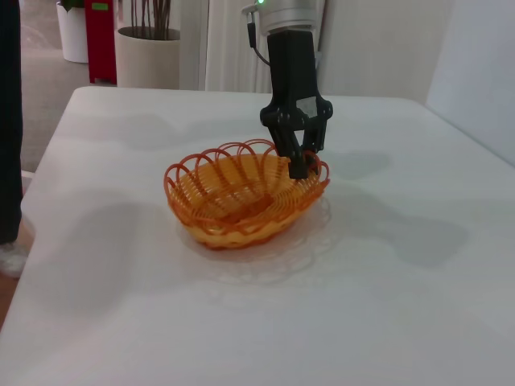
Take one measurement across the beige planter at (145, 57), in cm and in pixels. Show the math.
Physical size ~ 32.3 cm
Endpoints: (116, 57), (179, 58)
Apparent size = sqrt((179 - 116)**2 + (58 - 57)**2) = 63 px
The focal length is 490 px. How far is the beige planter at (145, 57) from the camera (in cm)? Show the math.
Distance from the camera = focal length * physical size / apparent size = 490 * 32.3 / 63 = 251.2 cm
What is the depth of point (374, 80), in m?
1.46
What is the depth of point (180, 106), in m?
0.78
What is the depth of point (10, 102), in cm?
129.3
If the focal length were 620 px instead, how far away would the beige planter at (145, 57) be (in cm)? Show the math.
Distance from the camera = focal length * physical size / apparent size = 620 * 32.3 / 63 = 317.9 cm
